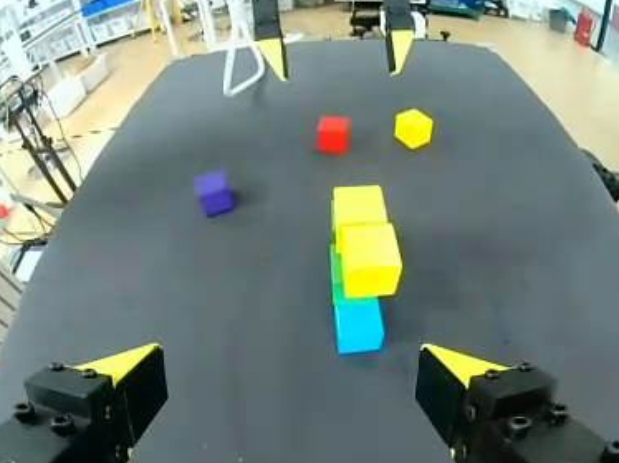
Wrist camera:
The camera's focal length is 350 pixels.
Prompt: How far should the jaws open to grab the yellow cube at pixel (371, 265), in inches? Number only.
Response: 1.2

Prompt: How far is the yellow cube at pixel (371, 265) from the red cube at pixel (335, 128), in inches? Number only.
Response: 9.0

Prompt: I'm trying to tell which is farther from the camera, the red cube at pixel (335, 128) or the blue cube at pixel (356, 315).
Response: red cube

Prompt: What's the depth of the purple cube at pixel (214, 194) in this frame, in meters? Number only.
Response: 0.322

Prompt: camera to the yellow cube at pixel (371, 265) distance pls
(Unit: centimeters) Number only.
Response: 17.8

